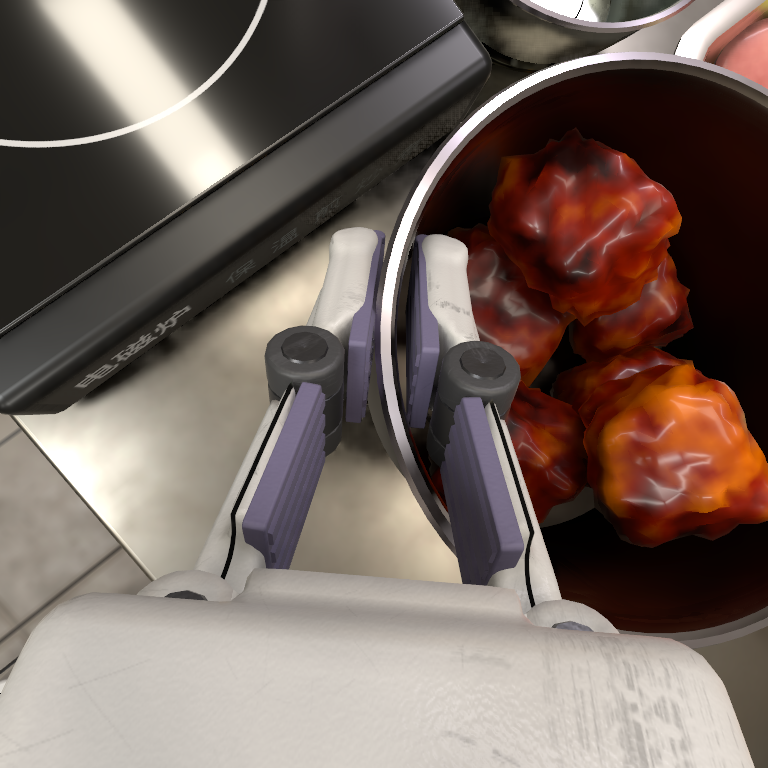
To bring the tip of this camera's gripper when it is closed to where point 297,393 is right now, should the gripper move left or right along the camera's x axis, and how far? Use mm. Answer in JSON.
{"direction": "left", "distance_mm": 18}

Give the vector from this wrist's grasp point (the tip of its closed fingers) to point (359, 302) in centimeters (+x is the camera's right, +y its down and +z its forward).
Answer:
(-0.8, 0.3, -2.1)

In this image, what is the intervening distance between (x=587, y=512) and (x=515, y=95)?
0.491 feet

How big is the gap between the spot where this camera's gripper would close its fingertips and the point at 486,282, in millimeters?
47

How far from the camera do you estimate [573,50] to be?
0.259 meters

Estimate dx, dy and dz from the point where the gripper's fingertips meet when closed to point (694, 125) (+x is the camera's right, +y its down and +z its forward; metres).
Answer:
(0.081, -0.050, 0.013)

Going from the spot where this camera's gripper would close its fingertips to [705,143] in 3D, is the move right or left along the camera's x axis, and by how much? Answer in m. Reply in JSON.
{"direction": "right", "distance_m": 0.087}

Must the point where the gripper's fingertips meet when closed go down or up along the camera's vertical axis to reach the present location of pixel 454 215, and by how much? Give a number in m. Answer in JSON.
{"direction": "up", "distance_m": 0.039}

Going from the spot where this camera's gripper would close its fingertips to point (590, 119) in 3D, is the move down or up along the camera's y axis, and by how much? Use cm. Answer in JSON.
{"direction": "up", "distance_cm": 5.3}

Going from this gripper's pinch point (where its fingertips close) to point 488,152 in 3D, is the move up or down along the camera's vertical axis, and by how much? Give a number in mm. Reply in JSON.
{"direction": "up", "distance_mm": 42}

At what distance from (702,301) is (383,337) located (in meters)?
0.140

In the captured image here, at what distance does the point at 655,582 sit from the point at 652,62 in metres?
0.133

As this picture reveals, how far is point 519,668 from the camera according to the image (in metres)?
0.053

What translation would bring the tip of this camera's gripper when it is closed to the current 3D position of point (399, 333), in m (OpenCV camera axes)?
(0.003, 0.001, 0.064)

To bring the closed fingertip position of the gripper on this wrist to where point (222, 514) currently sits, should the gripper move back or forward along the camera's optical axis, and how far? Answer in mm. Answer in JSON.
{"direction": "back", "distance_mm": 50}

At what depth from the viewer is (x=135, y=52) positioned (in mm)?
202

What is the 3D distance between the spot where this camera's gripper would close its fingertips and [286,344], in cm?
4.1

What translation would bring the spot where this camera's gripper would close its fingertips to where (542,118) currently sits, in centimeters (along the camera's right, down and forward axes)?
(3.8, -4.9, 0.6)

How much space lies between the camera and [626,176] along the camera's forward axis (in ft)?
0.457

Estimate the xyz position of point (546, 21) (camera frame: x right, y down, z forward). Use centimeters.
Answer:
(7.0, -15.6, 23.6)
